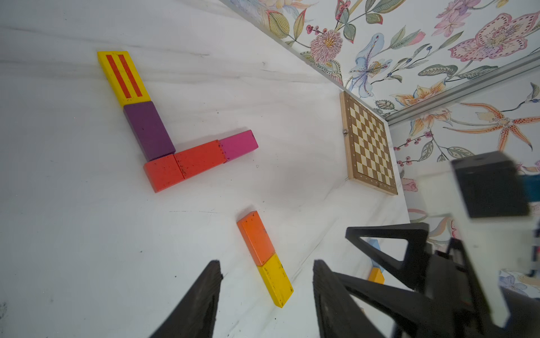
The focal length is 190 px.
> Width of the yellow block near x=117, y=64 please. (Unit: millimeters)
30 mm
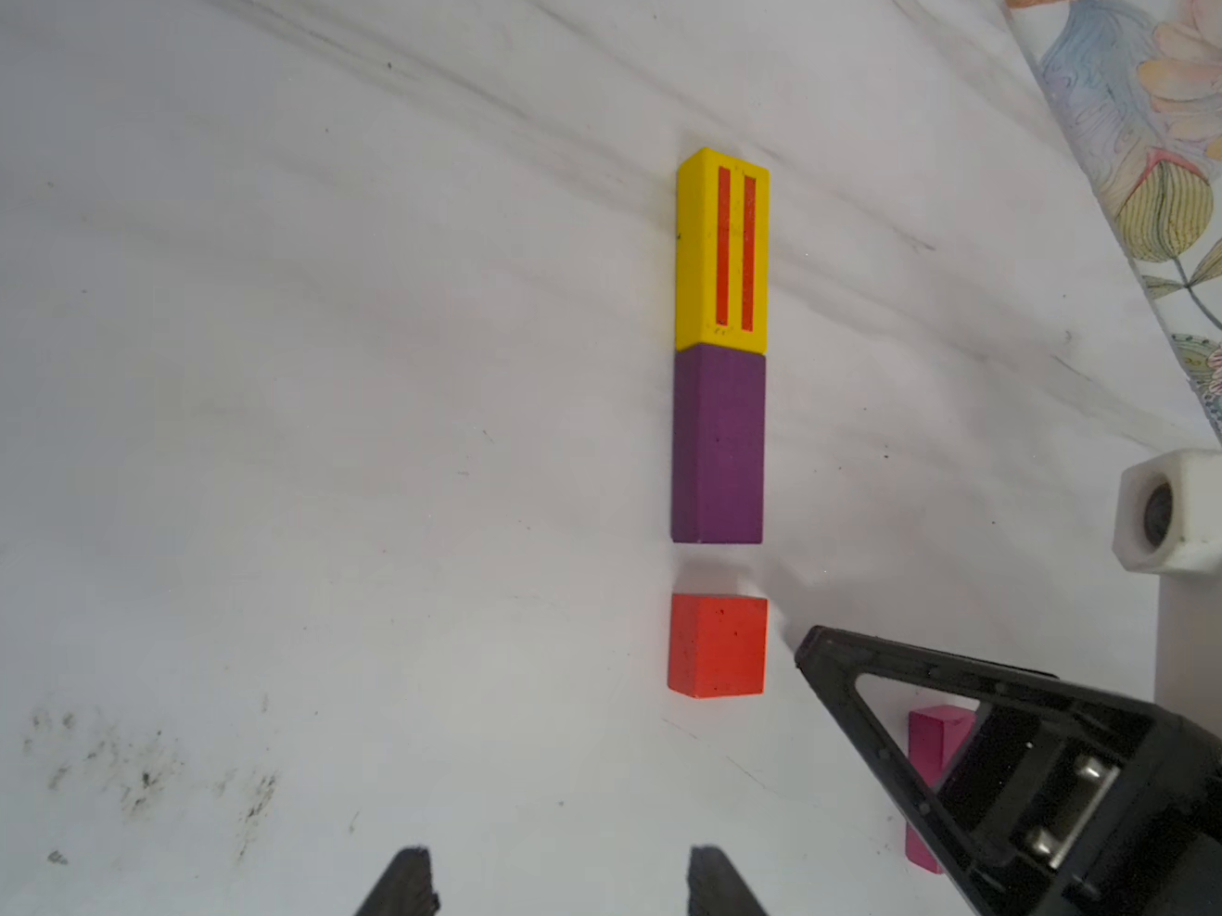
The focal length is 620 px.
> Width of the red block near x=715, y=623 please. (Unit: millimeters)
32 mm
